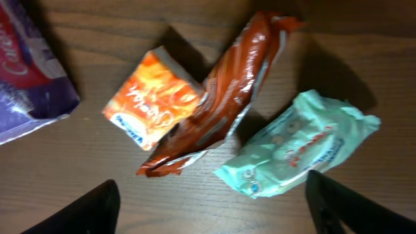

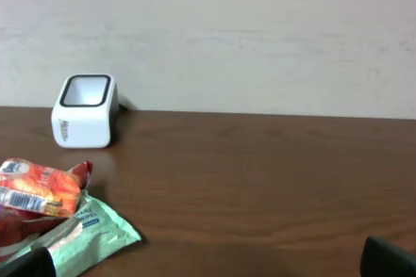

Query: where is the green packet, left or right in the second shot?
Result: left
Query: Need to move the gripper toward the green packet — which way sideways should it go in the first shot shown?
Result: right
